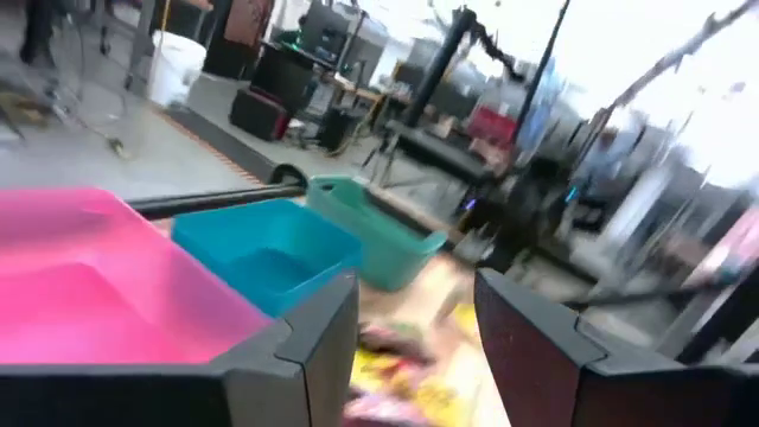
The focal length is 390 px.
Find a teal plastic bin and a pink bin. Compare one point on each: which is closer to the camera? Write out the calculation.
Teal plastic bin: pixel (399, 250), depth: about 48.7 cm
Pink bin: pixel (112, 300), depth: about 30.6 cm
Compare the depths: 30.6 < 48.7
Closer to the camera: pink bin
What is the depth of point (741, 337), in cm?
61.4
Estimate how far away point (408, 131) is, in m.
1.17
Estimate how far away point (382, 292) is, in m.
0.52
